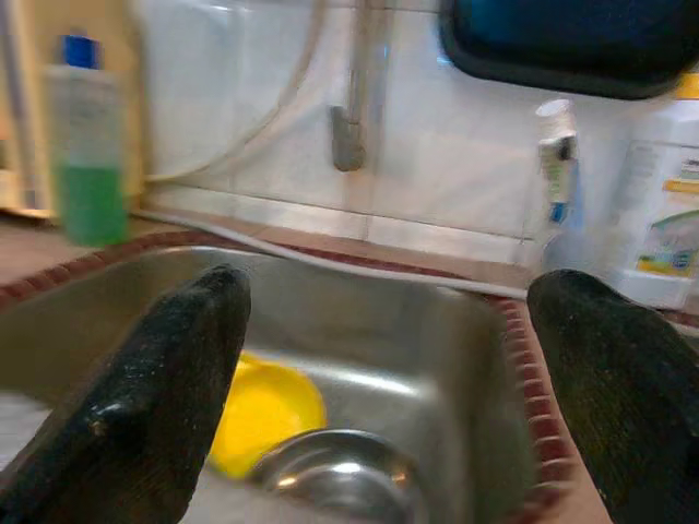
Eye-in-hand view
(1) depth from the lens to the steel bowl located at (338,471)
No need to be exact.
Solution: Maybe 38 centimetres.
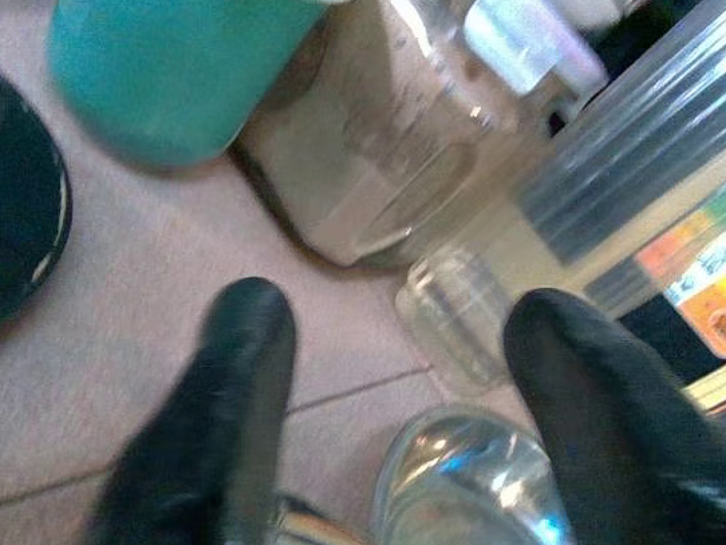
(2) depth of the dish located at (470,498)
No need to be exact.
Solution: Maybe 21 centimetres.
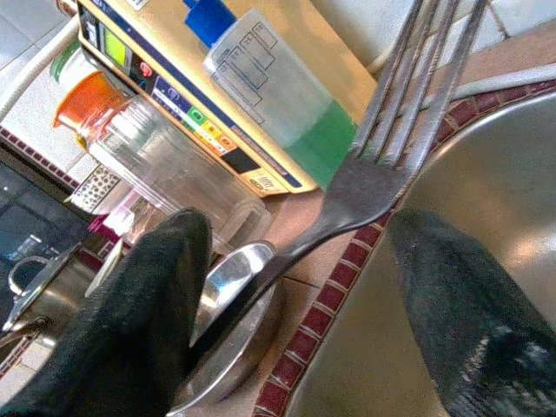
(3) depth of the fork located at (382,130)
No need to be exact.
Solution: Maybe 12 centimetres.
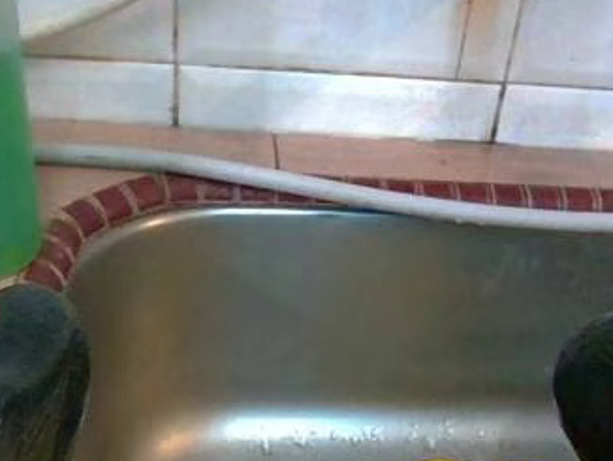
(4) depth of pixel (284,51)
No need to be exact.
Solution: Maybe 43 centimetres.
